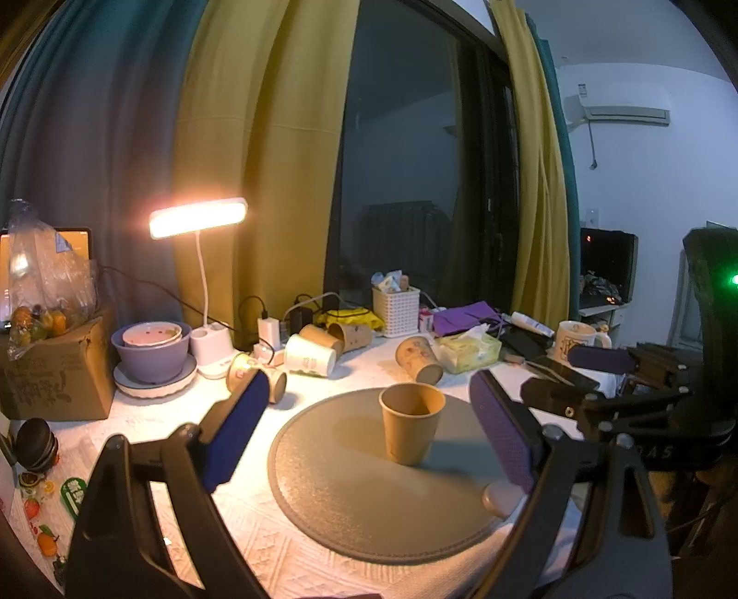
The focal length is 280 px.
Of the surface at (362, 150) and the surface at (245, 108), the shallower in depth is the surface at (245, 108).
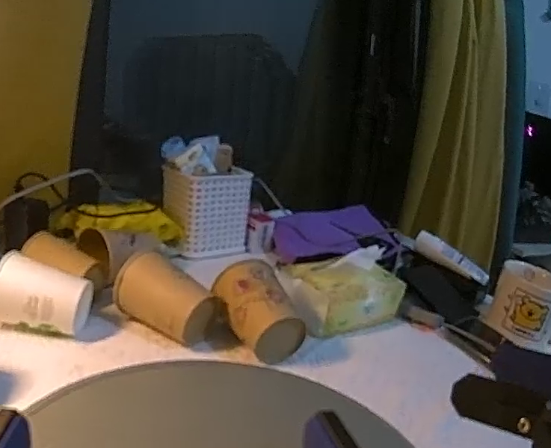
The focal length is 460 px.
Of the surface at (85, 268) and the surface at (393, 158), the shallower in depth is the surface at (85, 268).
